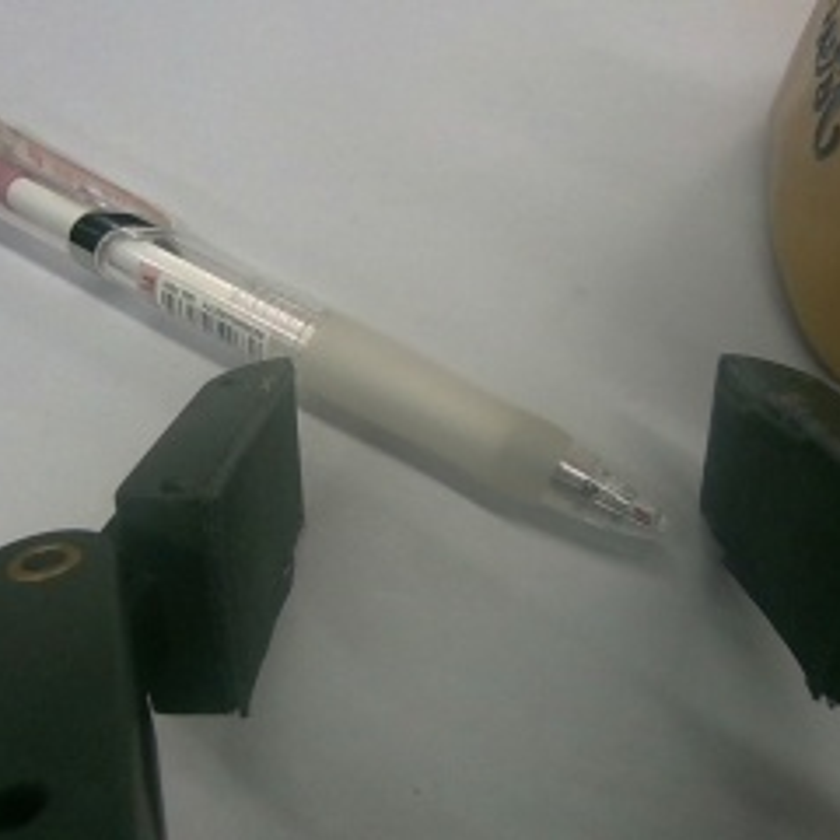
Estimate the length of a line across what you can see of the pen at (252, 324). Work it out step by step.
Real size ≈ 1.1 cm
Opposite edges: (237, 353), (272, 288)
Size in pixels = √((272 - 237)² + (353 - 288)²) = 74 px
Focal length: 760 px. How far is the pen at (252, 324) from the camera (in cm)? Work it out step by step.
Depth = focal length × real size / size in pixels = 760 × 1.1 / 74 = 11.3 cm
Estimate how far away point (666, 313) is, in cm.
12.3
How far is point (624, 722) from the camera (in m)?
0.09
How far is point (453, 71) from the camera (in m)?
0.15
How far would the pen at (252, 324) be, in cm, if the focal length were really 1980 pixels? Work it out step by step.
Depth = focal length × real size / size in pixels = 1980 × 1.1 / 74 = 29.4 cm
